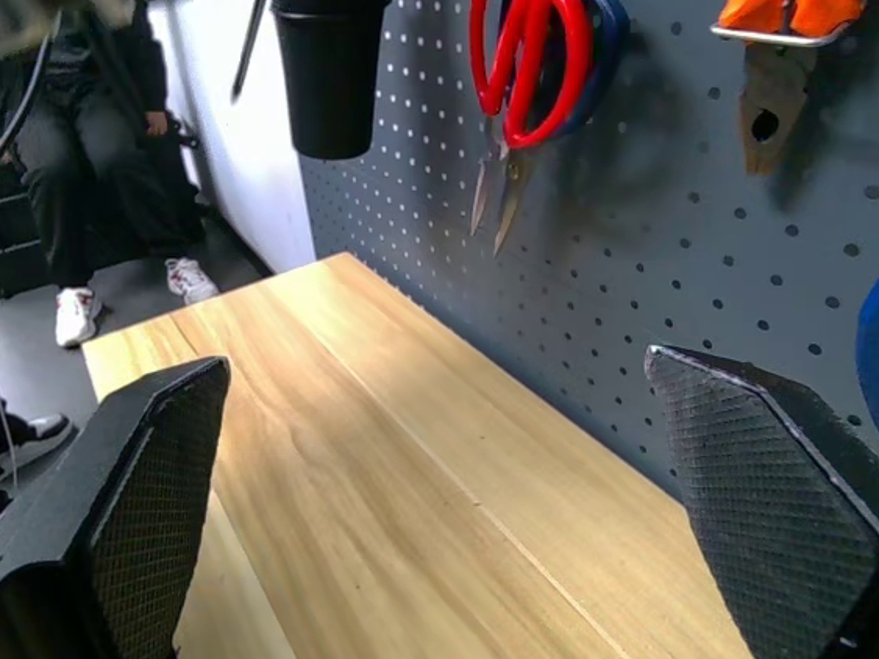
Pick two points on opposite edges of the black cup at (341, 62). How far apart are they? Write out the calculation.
True span ≈ 6.8 cm
Edge pixels: (281, 56), (377, 67)
Span in the image = √((377 - 281)² + (67 - 56)²) = 97 px
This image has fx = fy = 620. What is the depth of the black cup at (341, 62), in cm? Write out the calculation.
Depth = focal length × true span / span in the image = 620 × 6.8 / 97 = 43.5 cm
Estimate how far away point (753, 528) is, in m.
0.08
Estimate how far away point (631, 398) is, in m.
0.40
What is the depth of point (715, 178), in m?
0.29
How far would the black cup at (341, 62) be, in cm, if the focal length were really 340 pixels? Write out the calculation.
Depth = focal length × true span / span in the image = 340 × 6.8 / 97 = 23.8 cm
